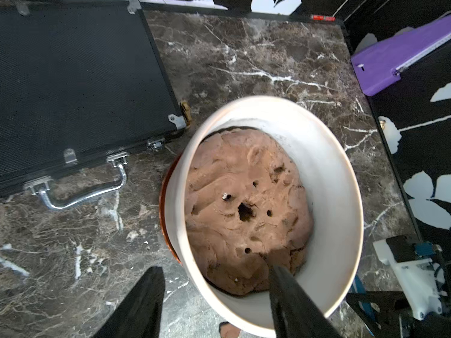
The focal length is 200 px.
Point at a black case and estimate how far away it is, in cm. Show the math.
Position in the image: (50, 82)
Endpoints: (48, 4), (59, 176)
Apparent size = √((59 - 48)² + (176 - 4)²) = 172 px
Physical size ≈ 21.4 cm
Depth = focal length × physical size / apparent size = 200 × 21.4 / 172 = 24.9 cm
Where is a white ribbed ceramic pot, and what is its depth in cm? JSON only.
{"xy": [305, 138], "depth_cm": 24.4}
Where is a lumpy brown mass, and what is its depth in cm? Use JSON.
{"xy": [247, 215], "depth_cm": 23.9}
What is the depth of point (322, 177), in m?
0.250
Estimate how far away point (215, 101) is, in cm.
38.6
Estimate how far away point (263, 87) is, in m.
0.431
